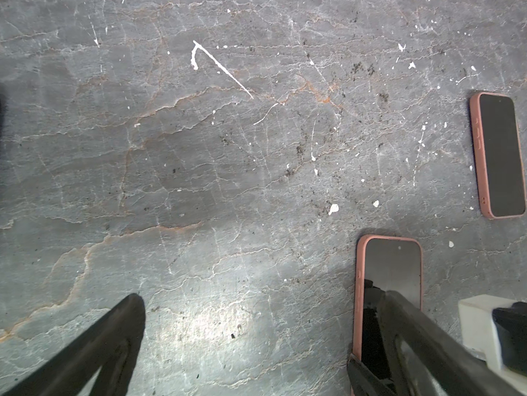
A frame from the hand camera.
Which way, right or left, must a person slide the salmon phone case located at (474, 103) in this image to put it in line with the gripper?
A: right B: left
-> B
left or right: which way must the black phone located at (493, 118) be moved to line up with the gripper?
A: right B: left
-> B
Does a forward translation of 15 centimetres leave the gripper's fingertips short of the point level with the salmon phone case located at (474, 103)?
A: Yes B: No
-> A
Which vertical direction in the image takes the gripper away from the salmon phone case located at (474, 103), down or up?
A: up B: down
-> B
